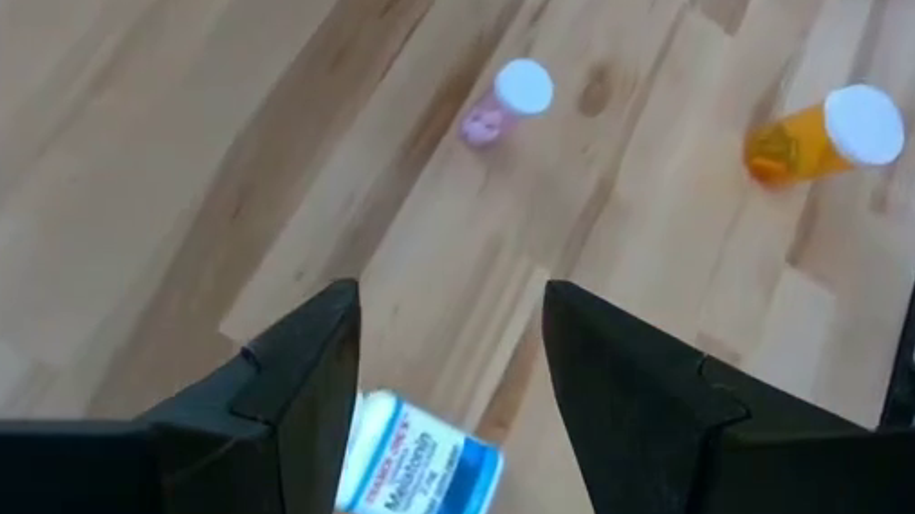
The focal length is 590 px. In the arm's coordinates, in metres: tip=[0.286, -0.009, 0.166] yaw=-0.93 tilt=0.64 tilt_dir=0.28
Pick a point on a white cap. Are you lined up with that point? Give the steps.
White cap: pixel (861, 112)
Where the gripper would land if it went straight down: (336, 335)
Gap right in the picture ≈ 0.268 m
Gap up in the picture ≈ 0.115 m
Picture right, in the arm's axes = (cos(yaw), sin(yaw)) = (cos(-0.93), sin(-0.93)) = (0.598, -0.802)
Picture up, in the arm's axes = (-sin(yaw), cos(yaw)) = (0.802, 0.598)
Move = gap right × picture right + gap up × picture up = 0.268 × (0.598, -0.802) + 0.115 × (0.802, 0.598) = (0.252, -0.146) m
New position = tip + move = (0.286, -0.009) + (0.252, -0.146) = (0.538, -0.155) m
Distance to move = √(0.252² + (-0.146)²) = 0.291 m
Lined up (within 0.02 m)? 0.291 ≥ 0.02, so no
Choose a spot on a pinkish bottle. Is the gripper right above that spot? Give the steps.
Pinkish bottle: pixel (520, 96)
Where the gripper would land if it went straight down: (336, 335)
Gap right in the picture ≈ 0.071 m
Gap up in the picture ≈ 0.103 m
Picture right, in the arm's axes = (cos(yaw), sin(yaw)) = (cos(-0.93), sin(-0.93)) = (0.598, -0.802)
Picture up, in the arm's axes = (-sin(yaw), cos(yaw)) = (0.802, 0.598)
Move = gap right × picture right + gap up × picture up = 0.071 × (0.598, -0.802) + 0.103 × (0.802, 0.598) = (0.125, 0.005) m
New position = tip + move = (0.286, -0.009) + (0.125, 0.005) = (0.411, -0.004) m
Distance to move = √(0.125² + 0.005²) = 0.125 m
Lined up (within 0.02 m)? 0.125 ≥ 0.02, so no
